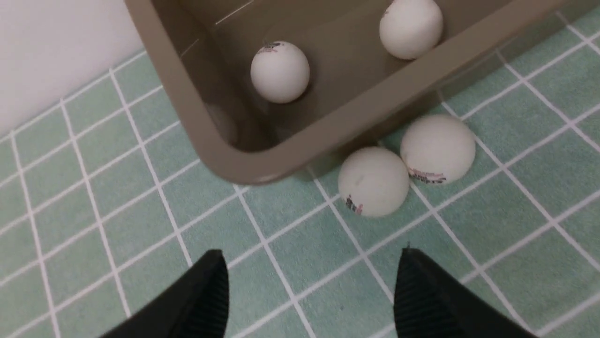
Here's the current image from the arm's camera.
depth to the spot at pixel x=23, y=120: 36.8cm.
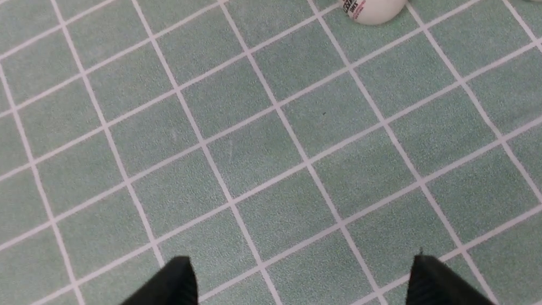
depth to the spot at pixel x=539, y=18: 27.3cm.
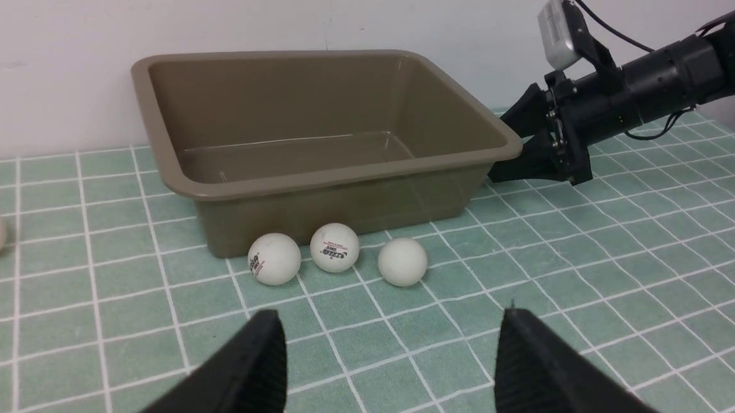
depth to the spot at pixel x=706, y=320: 48.5cm.
